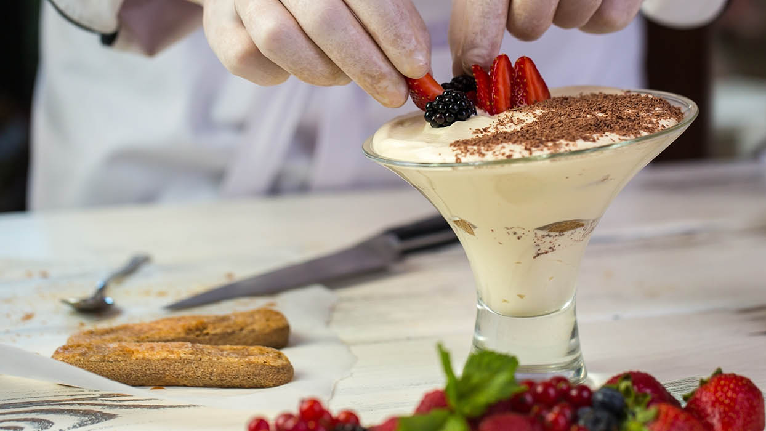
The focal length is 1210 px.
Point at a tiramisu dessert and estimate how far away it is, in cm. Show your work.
Pixel: (524, 183)
Endpoints: (522, 362), (533, 64)
Apparent size = sqrt((533 - 522)**2 + (362 - 64)**2) = 298 px
True size ~ 13.5 cm
Distance = focal length * true size / apparent size = 1210 * 13.5 / 298 = 54.8 cm
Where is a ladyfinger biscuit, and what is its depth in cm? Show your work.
Pixel: (181, 364)
Endpoints: (52, 356), (292, 371)
Apparent size = sqrt((292 - 52)**2 + (371 - 356)**2) = 240 px
True size ~ 11.4 cm
Distance = focal length * true size / apparent size = 1210 * 11.4 / 240 = 57.5 cm
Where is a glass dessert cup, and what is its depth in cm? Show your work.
Pixel: (532, 234)
Endpoints: (487, 348), (635, 90)
Apparent size = sqrt((635 - 487)**2 + (348 - 90)**2) = 297 px
True size ~ 13.4 cm
Distance = focal length * true size / apparent size = 1210 * 13.4 / 297 = 54.6 cm
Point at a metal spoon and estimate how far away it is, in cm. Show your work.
Pixel: (101, 285)
Endpoints: (77, 310), (147, 255)
Apparent size = sqrt((147 - 77)**2 + (310 - 255)**2) = 89 px
True size ~ 5.0 cm
Distance = focal length * true size / apparent size = 1210 * 5.0 / 89 = 68.0 cm
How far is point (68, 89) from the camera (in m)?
0.958
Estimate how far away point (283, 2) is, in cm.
57.4
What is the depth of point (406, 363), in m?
0.608
